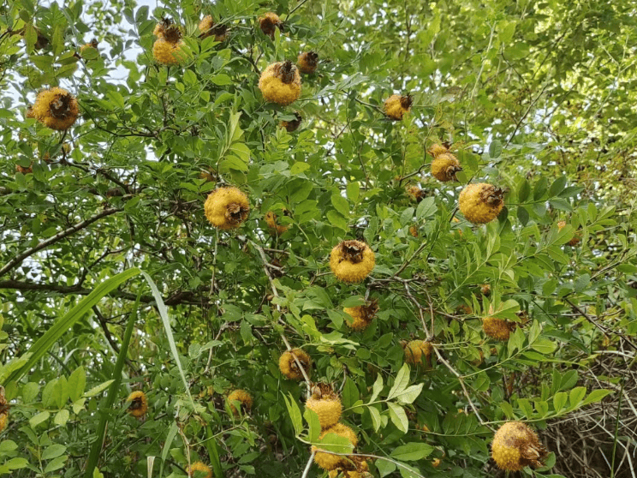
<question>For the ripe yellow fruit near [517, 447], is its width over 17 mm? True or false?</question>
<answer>True.</answer>
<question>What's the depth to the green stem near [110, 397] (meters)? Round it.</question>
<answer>Maybe 0.73 m.</answer>
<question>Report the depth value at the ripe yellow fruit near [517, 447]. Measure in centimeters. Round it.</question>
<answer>65 cm or so.</answer>
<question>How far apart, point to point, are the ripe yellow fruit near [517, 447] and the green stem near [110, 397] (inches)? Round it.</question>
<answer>Roughly 13 in in a straight line.</answer>
